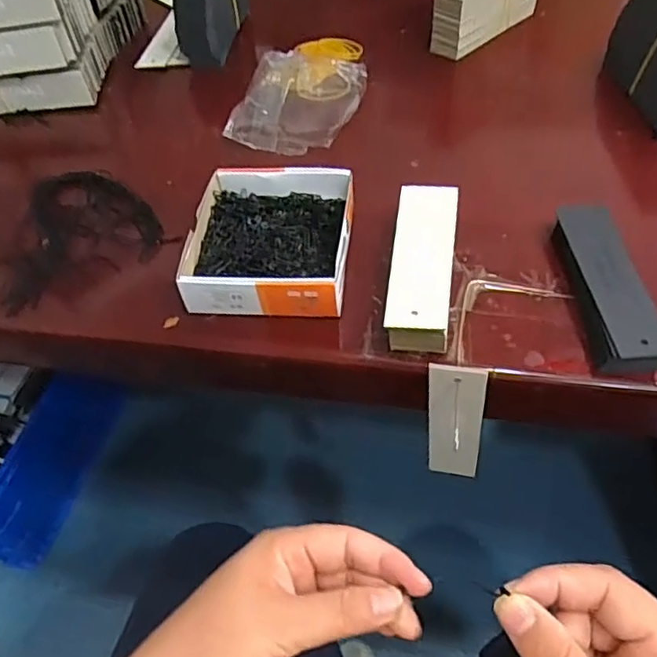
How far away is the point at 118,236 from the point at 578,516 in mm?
886

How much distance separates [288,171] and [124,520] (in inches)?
34.19

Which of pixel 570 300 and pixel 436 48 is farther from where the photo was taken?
pixel 436 48

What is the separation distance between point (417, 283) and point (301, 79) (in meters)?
0.275

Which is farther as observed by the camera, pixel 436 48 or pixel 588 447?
pixel 588 447

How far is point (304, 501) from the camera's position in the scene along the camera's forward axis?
112.1 centimetres

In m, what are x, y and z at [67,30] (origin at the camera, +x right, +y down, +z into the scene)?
(-0.219, -0.250, 0.509)

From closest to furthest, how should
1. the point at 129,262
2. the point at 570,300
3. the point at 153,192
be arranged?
the point at 570,300 → the point at 129,262 → the point at 153,192

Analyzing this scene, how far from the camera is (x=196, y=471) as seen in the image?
1.132 metres

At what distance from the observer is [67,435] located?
1.038 m

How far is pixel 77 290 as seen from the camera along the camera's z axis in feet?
1.340

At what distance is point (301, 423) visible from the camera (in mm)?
1145

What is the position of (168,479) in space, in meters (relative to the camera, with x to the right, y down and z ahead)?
(-0.296, 0.278, 1.120)

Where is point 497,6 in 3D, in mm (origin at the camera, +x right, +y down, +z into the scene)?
(159, -303, 569)

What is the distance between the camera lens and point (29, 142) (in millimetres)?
555

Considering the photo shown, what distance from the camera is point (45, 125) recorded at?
21.87 inches

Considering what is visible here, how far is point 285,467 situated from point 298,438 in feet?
0.194

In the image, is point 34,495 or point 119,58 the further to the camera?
point 34,495

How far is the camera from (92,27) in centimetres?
56.2

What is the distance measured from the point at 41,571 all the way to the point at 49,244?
0.807 metres

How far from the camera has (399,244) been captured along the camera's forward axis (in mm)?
379

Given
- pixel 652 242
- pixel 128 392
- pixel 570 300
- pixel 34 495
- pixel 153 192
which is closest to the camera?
pixel 570 300

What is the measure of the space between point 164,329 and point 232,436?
2.630 ft
